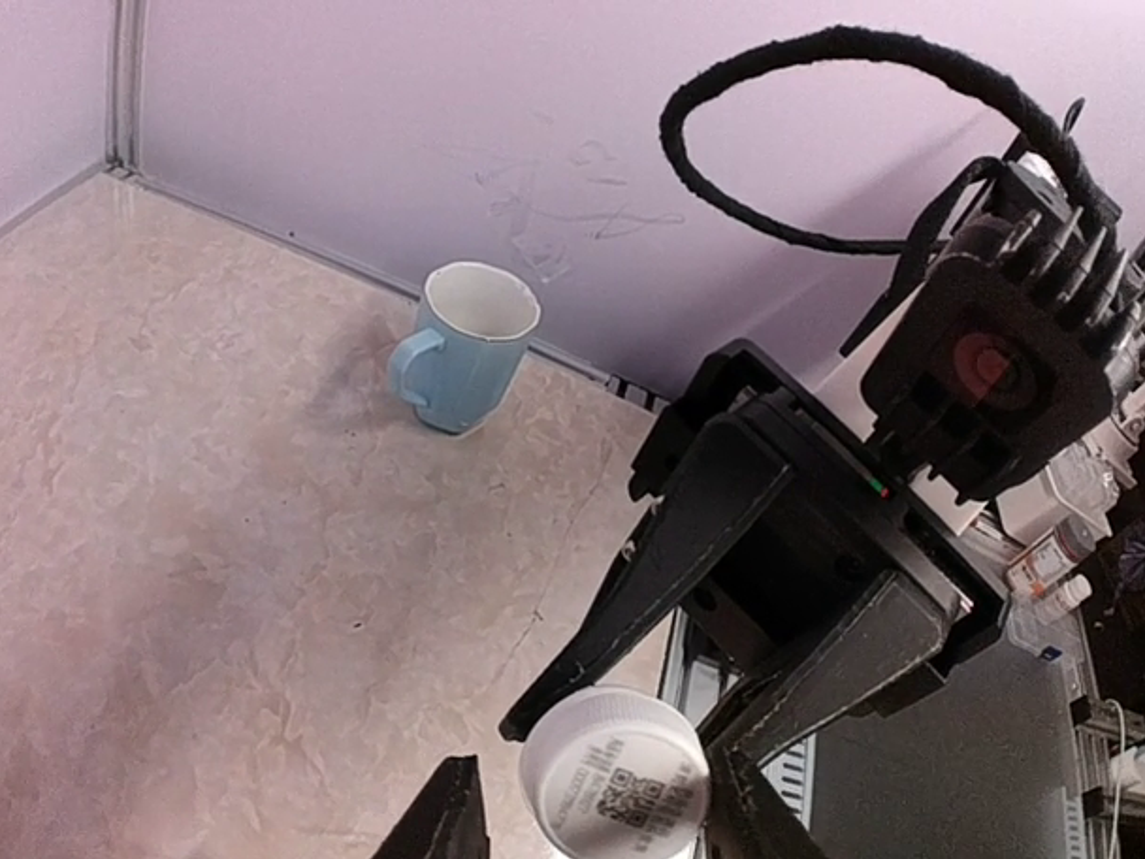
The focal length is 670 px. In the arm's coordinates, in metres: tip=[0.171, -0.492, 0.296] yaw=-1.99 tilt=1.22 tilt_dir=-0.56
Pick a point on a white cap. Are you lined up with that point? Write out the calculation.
White cap: pixel (614, 771)
Where the gripper would land if it went straight down: (594, 782)
Error right in the image ≈ 0.000 m
Error up in the image ≈ 0.000 m
Image right, in the arm's axes = (cos(yaw), sin(yaw)) = (cos(-1.99), sin(-1.99)) = (-0.407, -0.913)
Image up, in the arm's axes = (-sin(yaw), cos(yaw)) = (0.913, -0.407)
Move = error right × image right + error up × image up = 0.000 × (-0.407, -0.913) + 0.000 × (0.913, -0.407) = (0.000, 0.000) m
New position = tip + move = (0.171, -0.492) + (0.000, 0.000) = (0.171, -0.492) m
Length of the move = √(0.000² + 0.000²) = 0.000 m
Lined up (within 0.02 m)? 0.000 < 0.02, so yes
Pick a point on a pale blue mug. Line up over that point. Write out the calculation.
Pale blue mug: pixel (452, 368)
Where the gripper would land if it went straight down: (594, 782)
Error right in the image ≈ -0.020 m
Error up in the image ≈ 0.315 m
Image right, in the arm's axes = (cos(yaw), sin(yaw)) = (cos(-1.99), sin(-1.99)) = (-0.407, -0.913)
Image up, in the arm's axes = (-sin(yaw), cos(yaw)) = (0.913, -0.407)
Move = error right × image right + error up × image up = -0.020 × (-0.407, -0.913) + 0.315 × (0.913, -0.407) = (0.296, -0.110) m
New position = tip + move = (0.171, -0.492) + (0.296, -0.110) = (0.467, -0.602) m
Length of the move = √(0.296² + (-0.110)²) = 0.316 m
Lined up before moving (within 0.02 m)? 0.316 ≥ 0.02, so no
